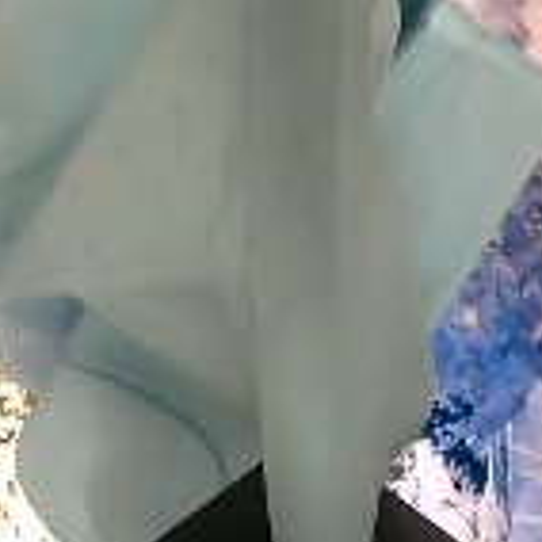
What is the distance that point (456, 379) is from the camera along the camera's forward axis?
555 millimetres

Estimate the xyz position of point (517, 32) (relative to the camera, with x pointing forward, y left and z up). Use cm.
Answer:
(60.1, -16.2, 15.7)

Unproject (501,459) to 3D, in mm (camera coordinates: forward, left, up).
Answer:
(552, -146, -120)

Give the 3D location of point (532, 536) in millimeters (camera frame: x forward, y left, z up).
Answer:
(547, -165, -168)

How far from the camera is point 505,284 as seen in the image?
573 mm

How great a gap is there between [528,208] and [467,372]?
117mm

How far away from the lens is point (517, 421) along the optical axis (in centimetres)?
55.9

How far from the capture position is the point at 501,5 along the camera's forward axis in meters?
0.602

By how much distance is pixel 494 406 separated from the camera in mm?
557

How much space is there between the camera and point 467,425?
551 mm

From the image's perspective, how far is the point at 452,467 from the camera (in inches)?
21.41

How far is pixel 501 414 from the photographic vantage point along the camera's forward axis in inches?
21.95

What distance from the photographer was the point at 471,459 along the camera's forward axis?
0.547 m

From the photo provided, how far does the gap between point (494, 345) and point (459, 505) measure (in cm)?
10.4
